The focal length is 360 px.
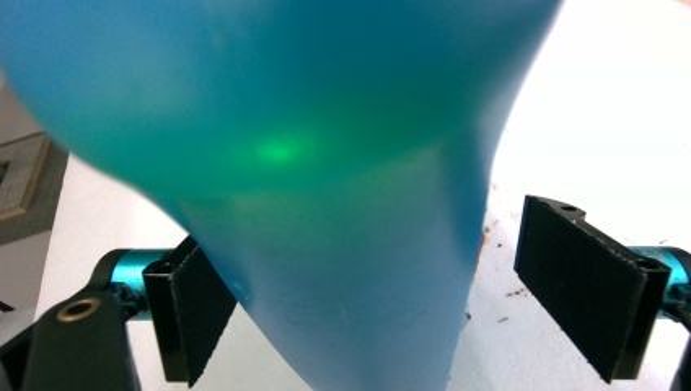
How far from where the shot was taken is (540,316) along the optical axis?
0.15 m

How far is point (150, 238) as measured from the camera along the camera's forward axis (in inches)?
8.44

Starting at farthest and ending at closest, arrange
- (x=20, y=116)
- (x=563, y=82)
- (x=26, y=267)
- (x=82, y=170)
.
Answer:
(x=20, y=116), (x=26, y=267), (x=82, y=170), (x=563, y=82)

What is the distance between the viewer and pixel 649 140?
0.669ft

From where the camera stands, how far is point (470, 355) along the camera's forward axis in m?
0.15

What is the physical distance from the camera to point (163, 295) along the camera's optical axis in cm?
6.5

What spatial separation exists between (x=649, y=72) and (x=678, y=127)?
5.6cm

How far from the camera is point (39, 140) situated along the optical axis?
1434mm

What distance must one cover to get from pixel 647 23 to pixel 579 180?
181 millimetres

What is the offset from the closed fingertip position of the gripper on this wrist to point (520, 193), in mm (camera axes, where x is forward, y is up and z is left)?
(82, 8, -88)

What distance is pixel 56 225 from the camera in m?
0.23

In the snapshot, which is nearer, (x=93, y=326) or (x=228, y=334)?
(x=93, y=326)

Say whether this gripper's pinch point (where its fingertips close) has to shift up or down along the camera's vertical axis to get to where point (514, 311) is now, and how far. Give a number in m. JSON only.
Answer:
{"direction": "down", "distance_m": 0.046}

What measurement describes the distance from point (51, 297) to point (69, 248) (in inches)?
1.29

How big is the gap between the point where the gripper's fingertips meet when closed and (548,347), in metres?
0.10

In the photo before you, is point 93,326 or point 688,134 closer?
point 93,326

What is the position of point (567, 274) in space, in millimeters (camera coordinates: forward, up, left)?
(79, -18, -50)

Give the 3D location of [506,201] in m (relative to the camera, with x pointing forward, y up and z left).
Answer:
(0.193, -0.003, -0.088)

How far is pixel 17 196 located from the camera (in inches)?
48.82

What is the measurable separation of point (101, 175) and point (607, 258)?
0.985ft

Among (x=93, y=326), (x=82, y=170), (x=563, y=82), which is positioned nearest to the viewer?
(x=93, y=326)

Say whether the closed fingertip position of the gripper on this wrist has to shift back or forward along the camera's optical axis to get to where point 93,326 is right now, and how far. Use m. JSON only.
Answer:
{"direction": "back", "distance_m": 0.061}

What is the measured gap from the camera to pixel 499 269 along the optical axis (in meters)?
0.17

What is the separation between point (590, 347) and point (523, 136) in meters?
0.17

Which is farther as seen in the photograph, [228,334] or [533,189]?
[533,189]

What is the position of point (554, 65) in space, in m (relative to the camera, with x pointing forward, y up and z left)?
(0.258, 0.095, -0.154)

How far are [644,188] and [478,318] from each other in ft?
0.39
